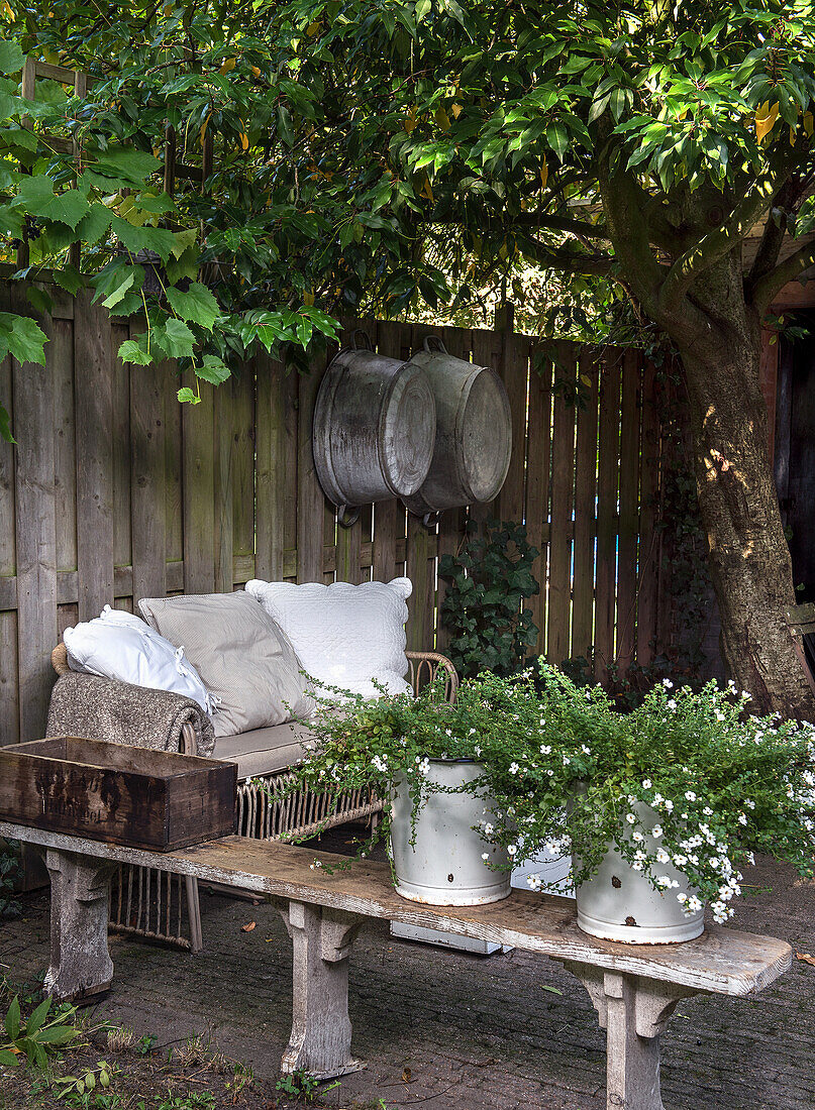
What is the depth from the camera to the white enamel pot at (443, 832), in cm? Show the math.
Edge pixels: (451, 761), (451, 905)
True span parallel to the image plane ≈ 28.1 cm
Apparent span = 905 - 761 = 144 px
Focal length ≈ 1080 px
Distance from the camera = focal length × true span / apparent span = 1080 × 28.1 / 144 = 210.8 cm
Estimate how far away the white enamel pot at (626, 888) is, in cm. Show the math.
Edge pixels: (639, 802), (639, 944)
True span parallel to the image plane ≈ 25.2 cm
Apparent span = 944 - 802 = 142 px
Distance from the camera = focal length × true span / apparent span = 1080 × 25.2 / 142 = 191.7 cm
